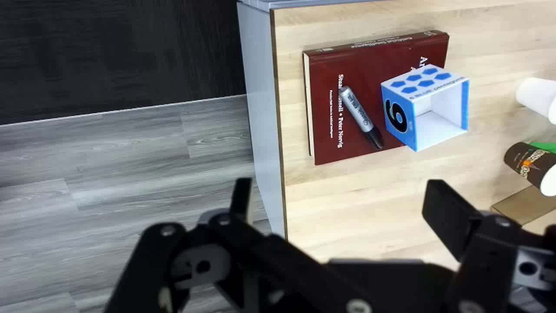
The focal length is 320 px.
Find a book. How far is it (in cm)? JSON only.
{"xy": [356, 65], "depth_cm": 50.7}
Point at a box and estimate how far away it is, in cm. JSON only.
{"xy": [425, 94], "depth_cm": 45.7}
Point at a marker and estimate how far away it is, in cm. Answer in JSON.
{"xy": [350, 101], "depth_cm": 51.5}
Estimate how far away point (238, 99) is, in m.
1.423
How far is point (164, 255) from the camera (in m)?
0.095
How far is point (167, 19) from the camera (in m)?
1.206
